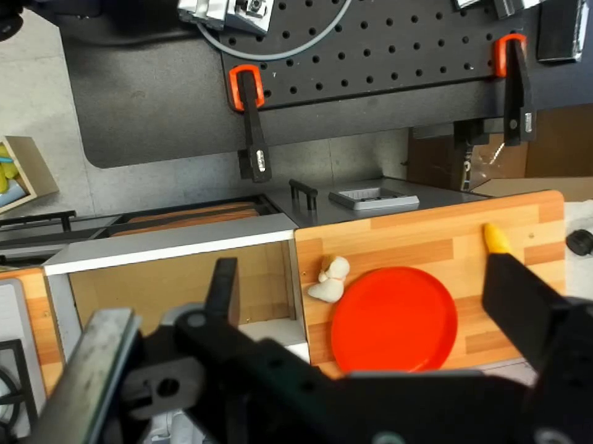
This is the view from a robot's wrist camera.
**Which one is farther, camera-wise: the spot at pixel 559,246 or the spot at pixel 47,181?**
The spot at pixel 47,181

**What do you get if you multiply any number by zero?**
Any number multiplied by zero equals zero.

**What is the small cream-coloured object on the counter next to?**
A round red plate

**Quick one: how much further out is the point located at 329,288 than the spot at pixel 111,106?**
Approximately 0.19 m

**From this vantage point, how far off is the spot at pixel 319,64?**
Approximately 0.44 m

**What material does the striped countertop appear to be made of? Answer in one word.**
Wood

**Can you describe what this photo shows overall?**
A camera looks down on a small toy-kitchen-like setup with a wooden countertop, an open cabinet section and several objects on the counter. Dark gripper parts fill much of the bottom of the view, and a black perforated panel with orange-and-black clamps is at the top.

